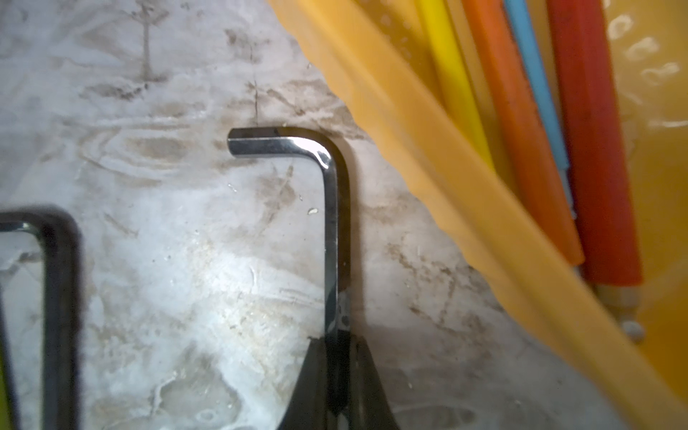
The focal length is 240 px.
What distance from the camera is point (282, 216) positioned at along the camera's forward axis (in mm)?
102

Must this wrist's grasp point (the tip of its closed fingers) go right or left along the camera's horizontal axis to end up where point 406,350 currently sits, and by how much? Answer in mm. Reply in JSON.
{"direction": "right", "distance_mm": 26}

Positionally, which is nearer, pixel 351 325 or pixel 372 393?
pixel 372 393

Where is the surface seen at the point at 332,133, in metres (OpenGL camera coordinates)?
(-0.003, 0.031, -0.101)

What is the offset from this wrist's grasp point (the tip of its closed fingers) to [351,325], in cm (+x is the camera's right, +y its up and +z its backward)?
(0.5, 0.8, -0.3)

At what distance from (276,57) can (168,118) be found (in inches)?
2.12

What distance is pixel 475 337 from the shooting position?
95 mm

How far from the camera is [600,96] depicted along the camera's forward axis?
0.258 ft

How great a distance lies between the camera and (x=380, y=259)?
0.10 meters

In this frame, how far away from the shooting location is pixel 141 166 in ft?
0.35

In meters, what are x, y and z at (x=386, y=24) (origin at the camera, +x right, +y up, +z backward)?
(0.020, 0.072, -0.099)

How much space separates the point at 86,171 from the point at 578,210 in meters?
0.20

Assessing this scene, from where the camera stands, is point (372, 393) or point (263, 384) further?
point (263, 384)

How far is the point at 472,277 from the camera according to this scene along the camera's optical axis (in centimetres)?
9.6

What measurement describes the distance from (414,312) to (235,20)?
139mm

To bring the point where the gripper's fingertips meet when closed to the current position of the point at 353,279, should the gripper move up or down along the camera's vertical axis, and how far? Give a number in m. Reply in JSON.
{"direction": "up", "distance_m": 0.026}

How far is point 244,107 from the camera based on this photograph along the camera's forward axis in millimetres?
104

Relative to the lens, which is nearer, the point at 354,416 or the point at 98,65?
the point at 354,416

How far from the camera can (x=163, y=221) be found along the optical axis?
0.10 metres

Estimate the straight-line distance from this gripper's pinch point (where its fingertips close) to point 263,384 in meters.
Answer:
0.04

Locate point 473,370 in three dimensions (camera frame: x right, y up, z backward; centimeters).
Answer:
(5.3, -5.7, -9.4)

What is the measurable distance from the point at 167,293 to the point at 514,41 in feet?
0.54

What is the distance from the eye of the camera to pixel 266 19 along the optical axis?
0.10 metres

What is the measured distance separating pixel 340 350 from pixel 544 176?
3.58 inches

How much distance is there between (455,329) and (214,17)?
160 millimetres
